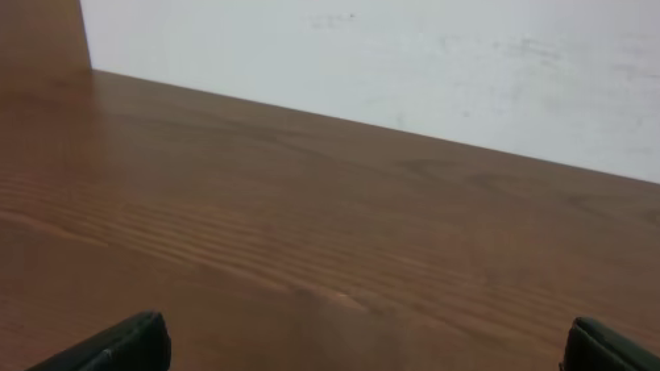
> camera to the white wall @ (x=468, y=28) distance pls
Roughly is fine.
53 cm
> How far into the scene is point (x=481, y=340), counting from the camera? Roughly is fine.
30 cm
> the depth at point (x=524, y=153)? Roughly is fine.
58 cm
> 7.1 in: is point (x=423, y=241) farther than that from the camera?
yes
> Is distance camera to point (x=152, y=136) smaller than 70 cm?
yes
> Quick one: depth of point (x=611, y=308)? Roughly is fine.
34 cm
